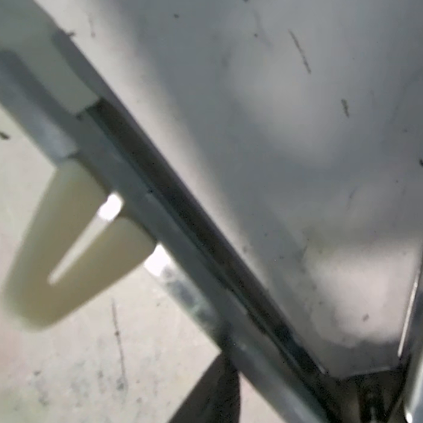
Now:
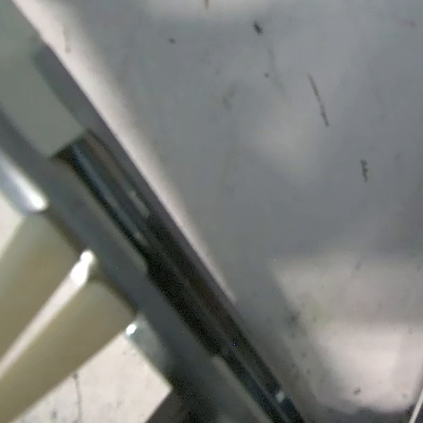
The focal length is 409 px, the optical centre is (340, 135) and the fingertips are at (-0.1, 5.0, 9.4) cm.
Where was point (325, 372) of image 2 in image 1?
[334, 302]
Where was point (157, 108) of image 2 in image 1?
[169, 76]
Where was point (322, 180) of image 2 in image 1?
[311, 121]
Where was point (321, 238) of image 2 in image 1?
[316, 173]
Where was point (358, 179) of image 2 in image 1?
[341, 116]
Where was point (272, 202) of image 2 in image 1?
[272, 146]
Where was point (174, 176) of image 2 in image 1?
[189, 134]
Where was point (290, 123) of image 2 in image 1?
[278, 74]
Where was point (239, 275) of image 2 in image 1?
[251, 217]
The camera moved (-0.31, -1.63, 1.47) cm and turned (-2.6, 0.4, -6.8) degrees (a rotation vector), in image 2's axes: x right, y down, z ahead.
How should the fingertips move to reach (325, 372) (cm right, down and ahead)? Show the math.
Same point in image 1: (334, 302)
Lens distortion: small
Corrected for the turn = (334, 302) rotated by (2.6, -0.4, 6.8) degrees = (313, 279)
Shift in y = 279 − 372 = -93 px
Pixels from centre = 279 − 135 = 144 px
Depth = (focal length × move down − pixels from centre × move ahead) ÷ shift = (409 × (-1.63) − 144 × 1.47) ÷ (-93) = (-666.67 − 211.68) ÷ (-93) = -878.35 ÷ (-93) = 9.4 cm
Right of the camera ≈ -0.4 cm
Down from the camera ≈ 5.1 cm
Offset = (right, down, depth) − fingertips = (-0.4, 5.1, 9.4) − (-0.1, 5.0, 9.4) = (-0.3, 0.1, 0.0) cm
Between the fingers? yes
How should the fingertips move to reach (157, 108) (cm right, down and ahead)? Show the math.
Same point in image 1: (169, 76)
Lens distortion: small
Corrected for the turn = (169, 76) rotated by (2.6, -0.4, 6.8) degrees = (174, 36)
Shift in y = 36 − 108 = -72 px
Pixels from centre = 36 − 135 = -99 px
Depth = (focal length × move down − pixels from centre × move ahead) ÷ shift = (409 × (-1.63) − (-99) × 1.47) ÷ (-72) = (-666.67 − (-145.53)) ÷ (-72) = -521.14 ÷ (-72) = 7.2 cm
Right of the camera = (x − centre x) × depth ÷ focal length = (157 − 340) × 7.2 ÷ 409 = -3.2 cm
Down from the camera = (y − centre y) × depth ÷ focal length = (108 − 135) × 7.2 ÷ 409 = -0.5 cm
Offset = (right, down, depth) − fingertips = (-3.2, -0.5, 7.2) − (-0.1, 5.0, 9.4) = (-3.1, -5.5, -2.2) cm
Between the fingers? no
